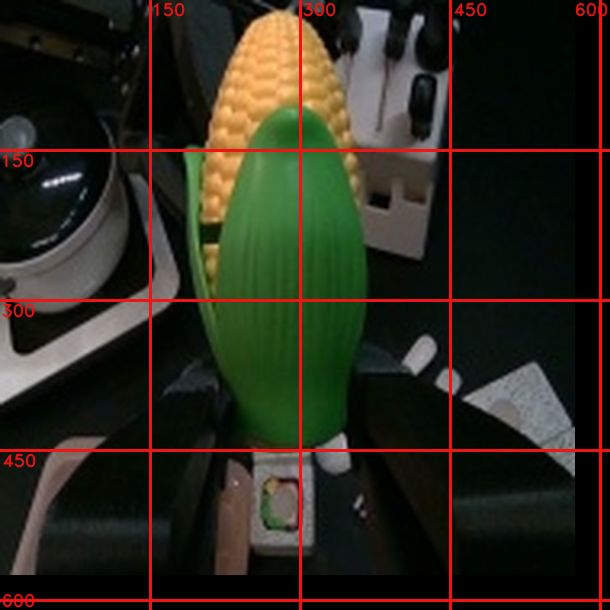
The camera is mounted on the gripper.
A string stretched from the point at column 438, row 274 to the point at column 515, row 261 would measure 5.8cm.
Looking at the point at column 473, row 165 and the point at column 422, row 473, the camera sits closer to the point at column 422, row 473.
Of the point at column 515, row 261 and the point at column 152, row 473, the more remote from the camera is the point at column 515, row 261.
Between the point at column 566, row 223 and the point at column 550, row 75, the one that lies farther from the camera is the point at column 550, row 75.
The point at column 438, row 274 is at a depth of 38.9cm.
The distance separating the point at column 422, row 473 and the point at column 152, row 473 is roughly 4.3cm.
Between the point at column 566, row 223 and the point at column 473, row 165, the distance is 7.9cm.
